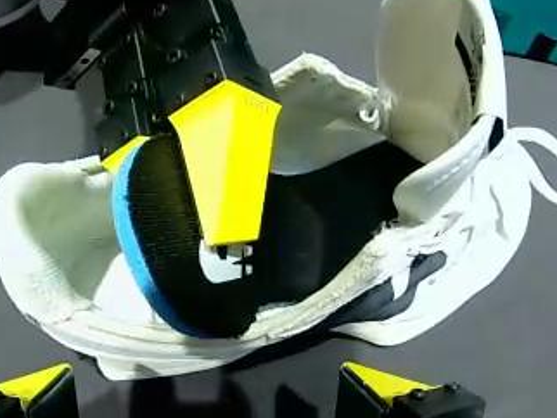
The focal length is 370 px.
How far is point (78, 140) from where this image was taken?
0.237 meters

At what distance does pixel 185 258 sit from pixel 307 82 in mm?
73

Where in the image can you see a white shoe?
(433, 215)

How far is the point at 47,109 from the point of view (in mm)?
249

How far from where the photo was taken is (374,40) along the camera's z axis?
332 millimetres

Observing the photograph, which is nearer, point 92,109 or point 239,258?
point 239,258

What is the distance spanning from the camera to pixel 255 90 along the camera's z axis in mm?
91

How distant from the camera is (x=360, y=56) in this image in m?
0.315

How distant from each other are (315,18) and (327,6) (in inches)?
1.37

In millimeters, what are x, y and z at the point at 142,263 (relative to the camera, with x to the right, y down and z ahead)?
(-30, 12, 77)

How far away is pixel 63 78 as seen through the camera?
130mm

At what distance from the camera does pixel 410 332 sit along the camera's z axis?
0.620 feet

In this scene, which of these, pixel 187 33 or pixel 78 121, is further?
pixel 78 121

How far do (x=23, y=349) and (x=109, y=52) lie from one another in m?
0.172

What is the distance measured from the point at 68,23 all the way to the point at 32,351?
0.580 feet

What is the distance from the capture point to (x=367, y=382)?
9.9 centimetres

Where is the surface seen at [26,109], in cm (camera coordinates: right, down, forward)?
(-20.6, -9.0, 24.8)

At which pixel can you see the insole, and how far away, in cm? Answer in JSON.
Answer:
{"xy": [165, 247], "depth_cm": 8.2}
